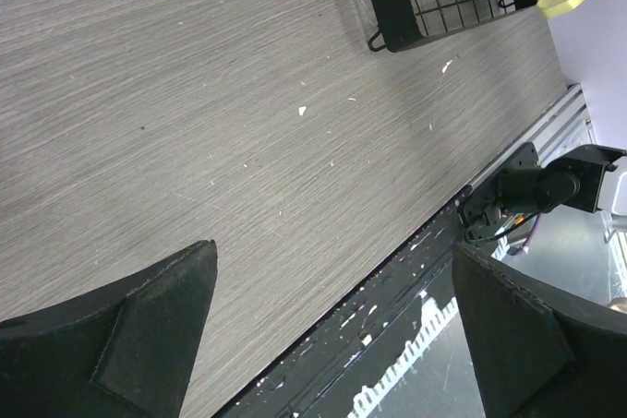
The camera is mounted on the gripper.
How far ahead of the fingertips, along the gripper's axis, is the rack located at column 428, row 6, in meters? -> 0.41 meters.
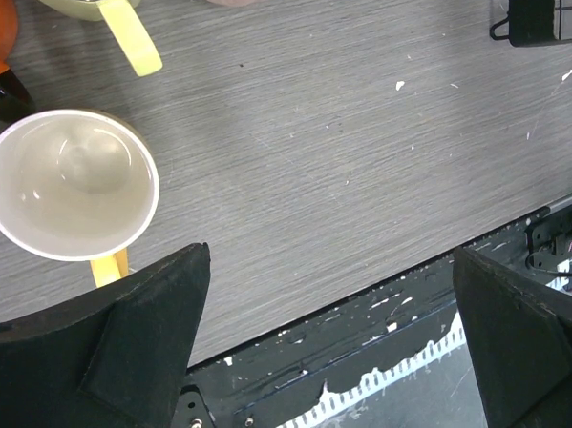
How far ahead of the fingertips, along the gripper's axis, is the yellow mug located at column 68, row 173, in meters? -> 0.12 meters.
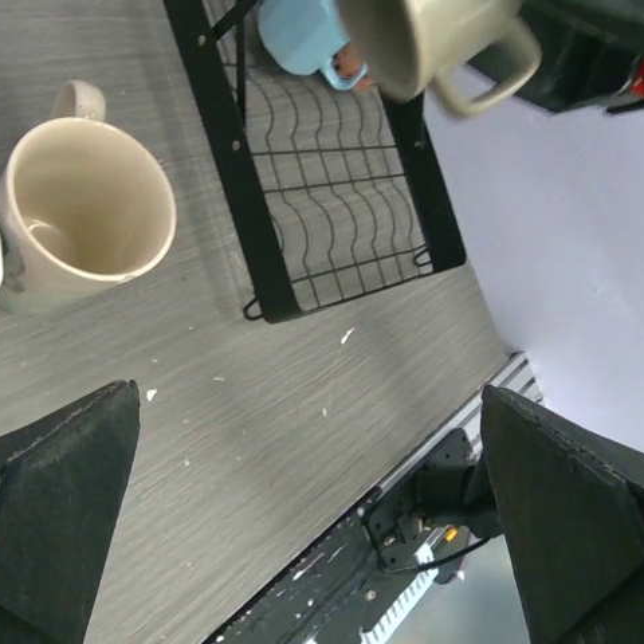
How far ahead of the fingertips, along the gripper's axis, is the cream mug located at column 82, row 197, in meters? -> 0.23 meters.
